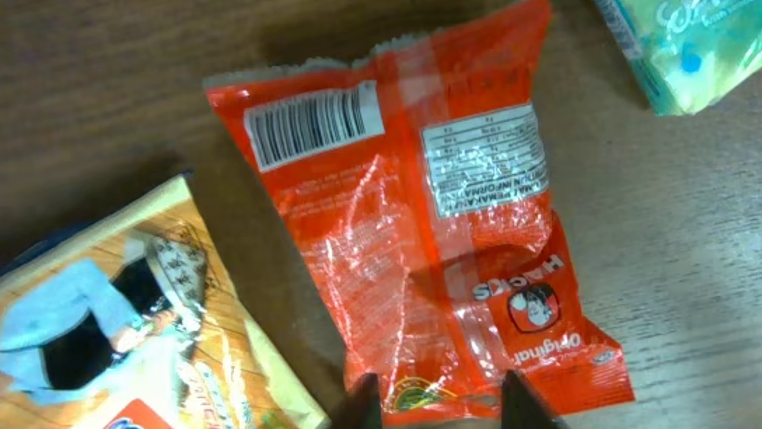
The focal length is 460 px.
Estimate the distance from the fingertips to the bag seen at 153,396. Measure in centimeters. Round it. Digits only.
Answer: 13
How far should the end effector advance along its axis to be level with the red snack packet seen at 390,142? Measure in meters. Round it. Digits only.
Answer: 0.06
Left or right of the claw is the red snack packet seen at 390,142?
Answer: left
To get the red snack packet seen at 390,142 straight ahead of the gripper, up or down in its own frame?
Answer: up
